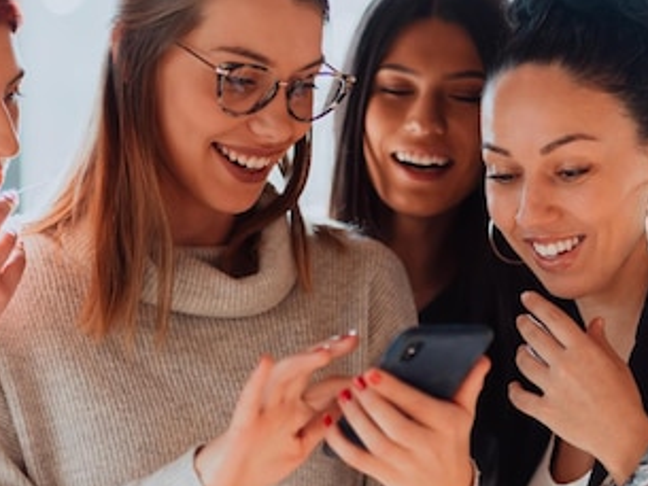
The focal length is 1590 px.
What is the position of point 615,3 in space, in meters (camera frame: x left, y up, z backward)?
(-0.33, 0.27, -1.81)

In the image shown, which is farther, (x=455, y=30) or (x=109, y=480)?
(x=455, y=30)

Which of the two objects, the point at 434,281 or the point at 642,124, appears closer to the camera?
the point at 642,124

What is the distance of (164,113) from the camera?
1717mm

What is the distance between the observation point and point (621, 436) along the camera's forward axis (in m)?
1.62

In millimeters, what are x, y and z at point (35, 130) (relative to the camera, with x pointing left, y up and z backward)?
(599, 233, -3267)

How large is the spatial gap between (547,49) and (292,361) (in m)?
0.56

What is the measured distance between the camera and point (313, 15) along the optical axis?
1728 mm

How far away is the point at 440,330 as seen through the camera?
4.77 ft

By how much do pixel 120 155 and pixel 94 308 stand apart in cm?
18

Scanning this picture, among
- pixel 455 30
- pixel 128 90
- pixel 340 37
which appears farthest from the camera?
pixel 340 37

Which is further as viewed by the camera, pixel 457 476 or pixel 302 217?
pixel 302 217

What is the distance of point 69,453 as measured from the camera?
1.59m

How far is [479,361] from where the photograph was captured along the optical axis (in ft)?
4.81

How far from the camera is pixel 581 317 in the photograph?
1.90m

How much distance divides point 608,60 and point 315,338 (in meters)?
0.45

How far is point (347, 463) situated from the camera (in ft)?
5.31

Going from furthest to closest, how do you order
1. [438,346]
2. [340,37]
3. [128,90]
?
[340,37]
[128,90]
[438,346]

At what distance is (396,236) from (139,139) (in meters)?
0.58

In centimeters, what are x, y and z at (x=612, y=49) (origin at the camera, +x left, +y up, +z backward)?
(-32, 22, -179)

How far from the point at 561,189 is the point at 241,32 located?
40 centimetres

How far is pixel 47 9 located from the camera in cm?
324

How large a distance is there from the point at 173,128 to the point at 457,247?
1.93ft
